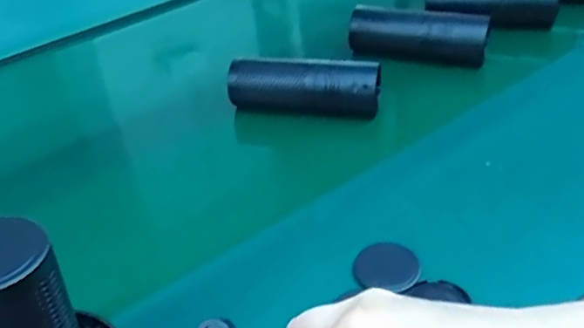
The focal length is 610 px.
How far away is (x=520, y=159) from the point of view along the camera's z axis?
2.991ft

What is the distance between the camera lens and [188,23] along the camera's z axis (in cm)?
228.0

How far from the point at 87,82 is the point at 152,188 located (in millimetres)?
498

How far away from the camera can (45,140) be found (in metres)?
2.149

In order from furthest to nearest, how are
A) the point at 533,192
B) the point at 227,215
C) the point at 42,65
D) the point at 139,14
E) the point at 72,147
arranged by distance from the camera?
the point at 227,215 → the point at 72,147 → the point at 42,65 → the point at 139,14 → the point at 533,192

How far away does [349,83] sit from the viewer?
64.5cm

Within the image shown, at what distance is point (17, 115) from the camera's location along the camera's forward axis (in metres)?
2.056

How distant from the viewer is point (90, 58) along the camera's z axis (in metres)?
2.030

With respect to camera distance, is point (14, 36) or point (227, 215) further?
point (227, 215)

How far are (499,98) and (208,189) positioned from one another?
1741mm

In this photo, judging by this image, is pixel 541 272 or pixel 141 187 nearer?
pixel 541 272

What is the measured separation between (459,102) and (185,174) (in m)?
1.737

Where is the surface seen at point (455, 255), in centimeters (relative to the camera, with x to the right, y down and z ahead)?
(27.6, 15.4, 103.8)

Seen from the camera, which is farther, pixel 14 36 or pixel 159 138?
pixel 159 138

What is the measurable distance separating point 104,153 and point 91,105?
201mm

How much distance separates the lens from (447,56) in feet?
2.382

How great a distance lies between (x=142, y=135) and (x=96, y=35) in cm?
48.0

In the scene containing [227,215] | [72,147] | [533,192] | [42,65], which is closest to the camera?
[533,192]

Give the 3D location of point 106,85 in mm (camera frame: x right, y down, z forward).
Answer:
(-638, -269, 2117)

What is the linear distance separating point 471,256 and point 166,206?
1.564m

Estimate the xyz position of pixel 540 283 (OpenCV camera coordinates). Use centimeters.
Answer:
(43.5, 20.8, 107.4)

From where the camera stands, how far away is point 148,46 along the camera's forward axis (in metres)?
2.276

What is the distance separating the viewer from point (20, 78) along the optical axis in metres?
2.007
